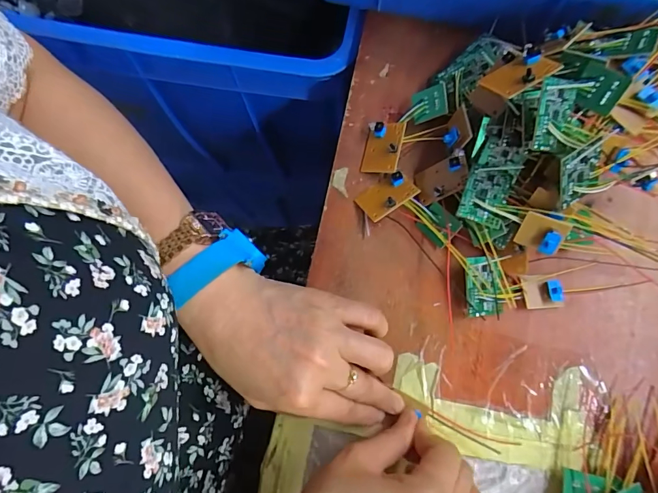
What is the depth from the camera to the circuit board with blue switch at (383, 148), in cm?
34.5
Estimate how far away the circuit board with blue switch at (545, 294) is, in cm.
31.5
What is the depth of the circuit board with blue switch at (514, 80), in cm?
28.6
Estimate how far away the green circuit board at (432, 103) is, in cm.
34.6
